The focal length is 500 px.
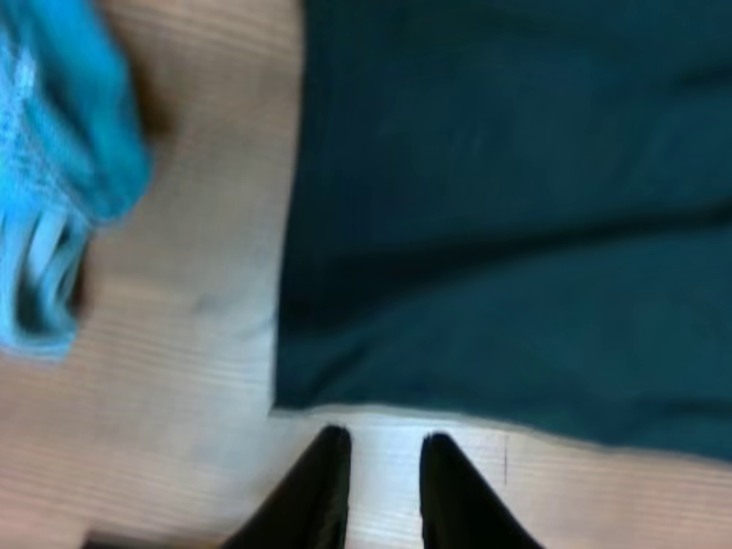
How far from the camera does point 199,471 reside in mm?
319

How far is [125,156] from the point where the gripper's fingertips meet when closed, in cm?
16.0

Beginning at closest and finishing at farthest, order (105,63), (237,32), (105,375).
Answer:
(105,63) → (237,32) → (105,375)

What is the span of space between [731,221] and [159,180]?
28.1 centimetres

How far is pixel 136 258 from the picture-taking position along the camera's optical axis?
26.0 centimetres

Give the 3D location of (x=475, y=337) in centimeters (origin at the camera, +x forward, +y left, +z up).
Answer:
(26.9, -6.0, -3.5)

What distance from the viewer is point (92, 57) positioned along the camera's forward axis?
0.190 meters

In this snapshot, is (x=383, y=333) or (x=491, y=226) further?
(x=383, y=333)

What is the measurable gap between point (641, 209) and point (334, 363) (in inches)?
7.03

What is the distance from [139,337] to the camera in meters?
0.280

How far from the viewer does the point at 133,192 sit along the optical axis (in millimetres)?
204

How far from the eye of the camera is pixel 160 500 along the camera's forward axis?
331mm

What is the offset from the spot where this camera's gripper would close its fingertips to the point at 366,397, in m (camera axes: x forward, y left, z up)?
(0.194, 0.003, -0.038)

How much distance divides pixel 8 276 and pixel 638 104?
28.4 cm

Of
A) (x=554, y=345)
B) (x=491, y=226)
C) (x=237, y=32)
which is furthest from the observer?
(x=554, y=345)

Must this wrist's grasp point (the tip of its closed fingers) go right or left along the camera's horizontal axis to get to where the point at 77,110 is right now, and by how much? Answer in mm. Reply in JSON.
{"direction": "left", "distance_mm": 110}

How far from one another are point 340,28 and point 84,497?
33.2 centimetres

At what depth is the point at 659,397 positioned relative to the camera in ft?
0.915

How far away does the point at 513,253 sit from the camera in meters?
0.247

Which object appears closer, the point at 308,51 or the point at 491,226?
the point at 308,51

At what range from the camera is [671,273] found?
0.812 feet

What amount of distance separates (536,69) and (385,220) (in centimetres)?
9.6

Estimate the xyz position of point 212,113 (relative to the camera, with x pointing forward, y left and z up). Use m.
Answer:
(0.228, 0.069, 0.073)

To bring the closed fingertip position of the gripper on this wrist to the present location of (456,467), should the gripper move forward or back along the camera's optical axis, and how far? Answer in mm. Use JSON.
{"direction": "back", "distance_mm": 21}

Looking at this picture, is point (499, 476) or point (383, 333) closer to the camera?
point (383, 333)

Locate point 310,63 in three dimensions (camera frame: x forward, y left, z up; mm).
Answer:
(217, 24, 92)

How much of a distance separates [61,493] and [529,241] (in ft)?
1.105
